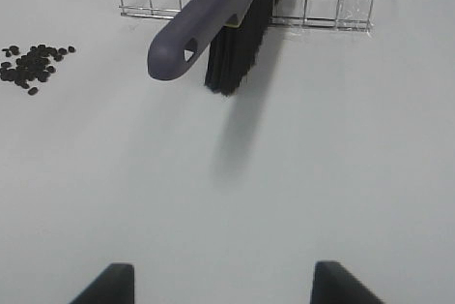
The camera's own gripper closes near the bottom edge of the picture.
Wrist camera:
the brush handle at (222, 3) sideways distance from gripper (centimeters): 0.7 to the right
remaining stroke from the gripper tips to the brush handle at (222, 3) (centimeters): 28.9
